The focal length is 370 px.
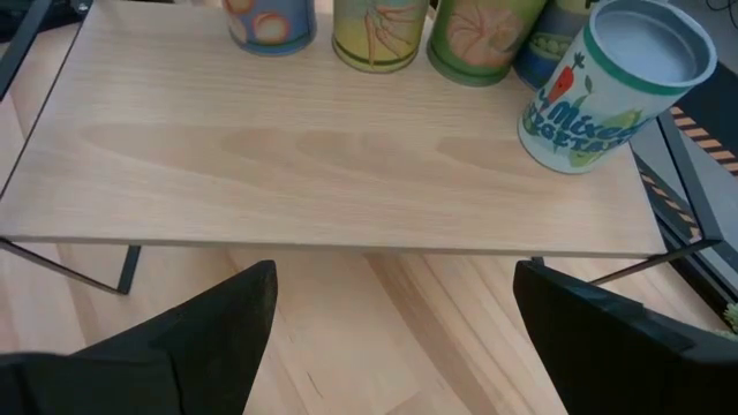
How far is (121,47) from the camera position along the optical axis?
270 mm

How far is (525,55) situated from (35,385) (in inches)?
12.03

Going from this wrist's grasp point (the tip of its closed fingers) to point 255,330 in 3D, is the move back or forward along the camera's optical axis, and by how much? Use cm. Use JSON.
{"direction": "back", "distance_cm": 2.0}

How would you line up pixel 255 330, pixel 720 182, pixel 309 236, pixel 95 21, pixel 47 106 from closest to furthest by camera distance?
pixel 255 330 → pixel 309 236 → pixel 47 106 → pixel 95 21 → pixel 720 182

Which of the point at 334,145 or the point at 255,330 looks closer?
the point at 255,330

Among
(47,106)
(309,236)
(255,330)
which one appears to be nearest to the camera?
(255,330)

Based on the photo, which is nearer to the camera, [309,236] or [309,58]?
[309,236]

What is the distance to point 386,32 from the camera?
0.247 metres

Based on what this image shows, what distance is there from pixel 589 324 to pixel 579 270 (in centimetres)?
35.3

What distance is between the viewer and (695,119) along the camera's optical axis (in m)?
1.590

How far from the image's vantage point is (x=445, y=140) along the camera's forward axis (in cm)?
25.7

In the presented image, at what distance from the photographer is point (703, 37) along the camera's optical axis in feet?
0.615

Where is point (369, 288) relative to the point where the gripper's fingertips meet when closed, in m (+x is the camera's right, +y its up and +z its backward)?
(-0.007, -0.057, -0.246)

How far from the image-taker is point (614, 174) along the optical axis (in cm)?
25.6

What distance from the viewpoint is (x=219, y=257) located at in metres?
0.357

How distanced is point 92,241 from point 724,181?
2.022m

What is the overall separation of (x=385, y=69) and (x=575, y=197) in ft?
0.523

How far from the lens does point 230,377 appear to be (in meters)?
0.077

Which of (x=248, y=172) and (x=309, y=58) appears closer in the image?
(x=248, y=172)

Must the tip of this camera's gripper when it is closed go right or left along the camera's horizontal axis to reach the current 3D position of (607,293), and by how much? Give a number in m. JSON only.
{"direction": "right", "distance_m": 0.043}

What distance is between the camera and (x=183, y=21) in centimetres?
28.6

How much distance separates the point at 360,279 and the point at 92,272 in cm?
24.7

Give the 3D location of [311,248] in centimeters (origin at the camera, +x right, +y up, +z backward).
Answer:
(-3.2, -2.3, -22.3)

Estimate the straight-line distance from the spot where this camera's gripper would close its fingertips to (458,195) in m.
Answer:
0.142

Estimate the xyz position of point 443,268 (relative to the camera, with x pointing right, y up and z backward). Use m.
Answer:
(0.077, -0.058, -0.370)

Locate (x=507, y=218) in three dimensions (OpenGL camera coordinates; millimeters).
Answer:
(90, -6, -236)

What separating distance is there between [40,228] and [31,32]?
121mm
